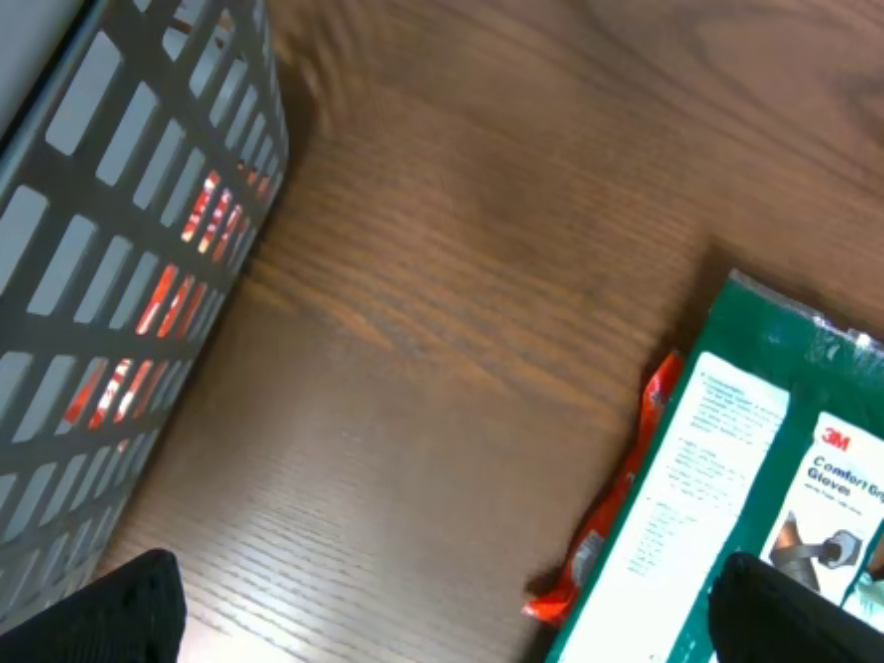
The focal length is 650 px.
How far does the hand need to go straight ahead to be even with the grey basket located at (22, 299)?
65 millimeters in the pointing direction.

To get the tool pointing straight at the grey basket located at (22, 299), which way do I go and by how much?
Move 94 millimeters to the left and 20 millimeters up.

